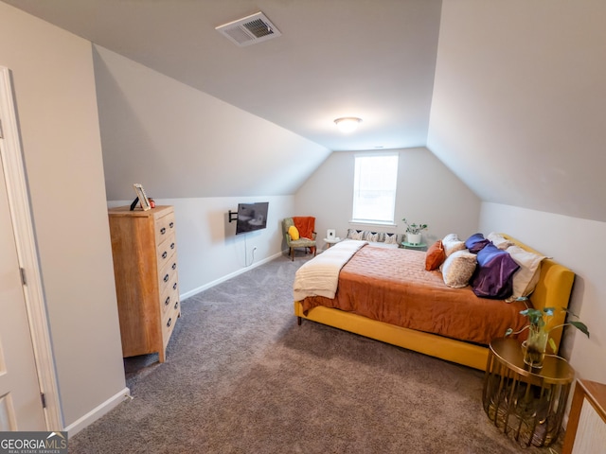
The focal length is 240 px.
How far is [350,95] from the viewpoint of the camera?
2.27 metres

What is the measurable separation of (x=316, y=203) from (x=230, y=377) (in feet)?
14.5

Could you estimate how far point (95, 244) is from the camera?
61.6 inches

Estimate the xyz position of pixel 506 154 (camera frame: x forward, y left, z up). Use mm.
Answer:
(1964, -1666, 594)

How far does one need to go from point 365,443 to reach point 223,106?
120 inches

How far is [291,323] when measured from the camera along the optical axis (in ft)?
9.28

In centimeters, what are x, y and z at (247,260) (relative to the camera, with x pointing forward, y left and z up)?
(458, 106, -64)

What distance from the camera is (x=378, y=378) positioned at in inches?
79.0

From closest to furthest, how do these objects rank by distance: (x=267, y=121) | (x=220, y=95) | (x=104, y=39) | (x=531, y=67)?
(x=531, y=67) < (x=104, y=39) < (x=220, y=95) < (x=267, y=121)

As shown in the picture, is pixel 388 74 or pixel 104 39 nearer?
pixel 104 39

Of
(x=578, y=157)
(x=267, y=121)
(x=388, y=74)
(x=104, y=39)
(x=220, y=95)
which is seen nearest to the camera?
(x=578, y=157)

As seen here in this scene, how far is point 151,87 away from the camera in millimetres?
1942

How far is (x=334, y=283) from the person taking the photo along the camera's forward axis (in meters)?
2.50

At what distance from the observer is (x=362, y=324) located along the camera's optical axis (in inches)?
95.8

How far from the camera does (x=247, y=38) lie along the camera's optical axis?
1448 mm

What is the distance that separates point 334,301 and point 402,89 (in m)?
2.14

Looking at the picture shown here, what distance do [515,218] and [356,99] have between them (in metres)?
2.38

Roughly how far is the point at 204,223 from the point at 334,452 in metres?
3.07

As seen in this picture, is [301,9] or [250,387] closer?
[301,9]

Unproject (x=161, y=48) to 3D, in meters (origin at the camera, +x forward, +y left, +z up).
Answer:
(1.57, 0.93, 1.17)

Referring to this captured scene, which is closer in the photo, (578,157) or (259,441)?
(578,157)

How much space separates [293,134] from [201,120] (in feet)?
5.19

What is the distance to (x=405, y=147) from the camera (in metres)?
4.84
